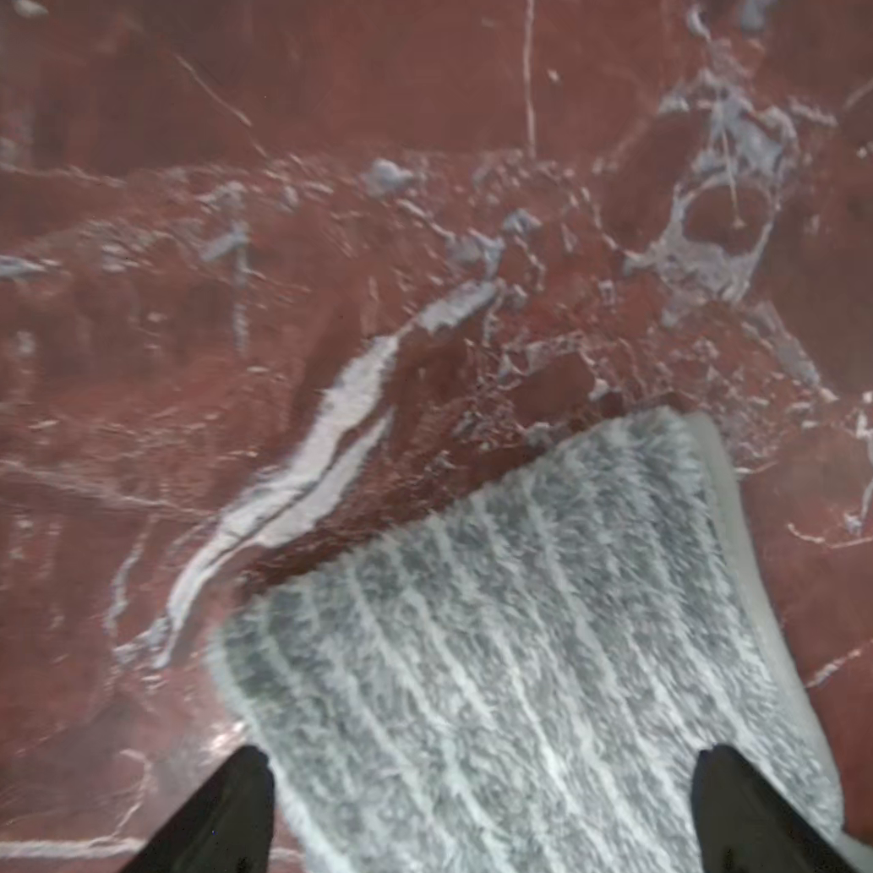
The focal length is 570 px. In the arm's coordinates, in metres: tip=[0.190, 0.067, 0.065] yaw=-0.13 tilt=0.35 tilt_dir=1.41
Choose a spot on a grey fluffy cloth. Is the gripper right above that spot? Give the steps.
Grey fluffy cloth: pixel (481, 688)
Spot straight below the gripper: (483, 650)
Offset right in the image ≈ -0.001 m
Offset up in the image ≈ -0.010 m
Image right, in the arm's axes = (cos(yaw), sin(yaw)) = (cos(-0.13), sin(-0.13)) = (0.992, -0.130)
Image up, in the arm's axes = (-sin(yaw), cos(yaw)) = (0.130, 0.992)
Move = offset right * image right + offset up * image up = -0.001 * (0.992, -0.130) + (-0.010) * (0.130, 0.992) = (-0.002, -0.010) m
Goal = tip + move = (0.190, 0.067) + (-0.002, -0.010) = (0.188, 0.057) m
Length of the move = sqrt((-0.002)^2 + (-0.010)^2) = 0.010 m
Lined up (within 0.02 m)? 0.010 < 0.02, so yes
